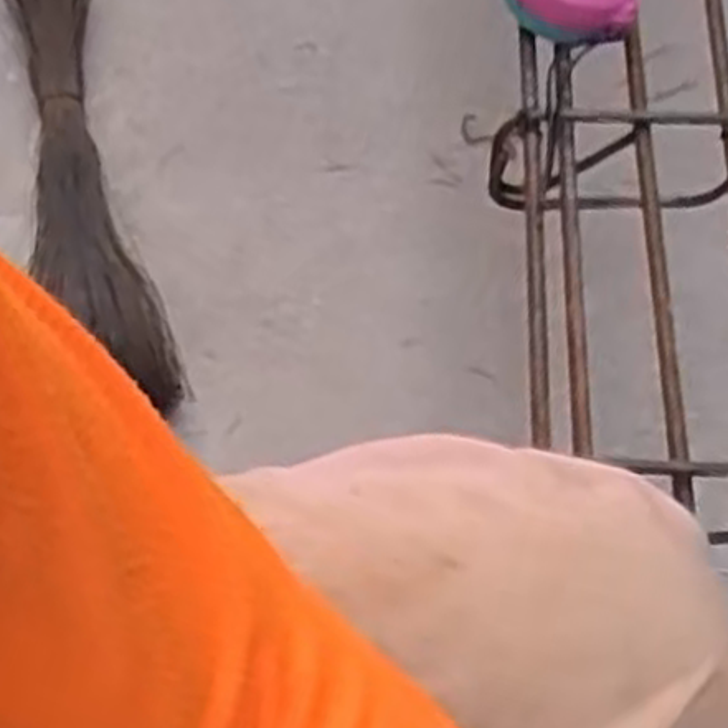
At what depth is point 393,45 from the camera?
976 millimetres

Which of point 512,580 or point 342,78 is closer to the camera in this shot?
point 512,580

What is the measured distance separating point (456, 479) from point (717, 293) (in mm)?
379

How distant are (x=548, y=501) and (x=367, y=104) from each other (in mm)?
555

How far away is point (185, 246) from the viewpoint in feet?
2.996

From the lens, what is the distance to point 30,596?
280mm

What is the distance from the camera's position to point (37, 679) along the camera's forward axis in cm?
29.3

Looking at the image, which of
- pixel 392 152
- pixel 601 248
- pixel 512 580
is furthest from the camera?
pixel 392 152

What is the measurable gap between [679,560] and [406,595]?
0.108 metres

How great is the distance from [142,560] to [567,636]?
0.193m

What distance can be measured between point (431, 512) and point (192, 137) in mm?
570

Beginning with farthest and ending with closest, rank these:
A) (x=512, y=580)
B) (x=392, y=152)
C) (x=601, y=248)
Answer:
1. (x=392, y=152)
2. (x=601, y=248)
3. (x=512, y=580)

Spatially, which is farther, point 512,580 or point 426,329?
point 426,329

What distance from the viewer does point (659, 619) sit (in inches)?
17.75

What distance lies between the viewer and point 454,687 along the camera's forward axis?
0.433 metres

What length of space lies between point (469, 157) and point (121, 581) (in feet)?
2.233

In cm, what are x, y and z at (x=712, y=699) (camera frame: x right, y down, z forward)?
(12.6, 12.1, 45.7)

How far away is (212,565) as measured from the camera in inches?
12.52

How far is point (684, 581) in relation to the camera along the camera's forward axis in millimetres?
464

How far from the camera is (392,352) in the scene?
0.861m

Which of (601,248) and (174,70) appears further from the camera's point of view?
(174,70)

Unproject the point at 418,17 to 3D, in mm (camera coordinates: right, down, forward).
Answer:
(43, -279, 980)

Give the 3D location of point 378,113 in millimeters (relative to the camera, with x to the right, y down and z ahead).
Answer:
(11, -198, 960)
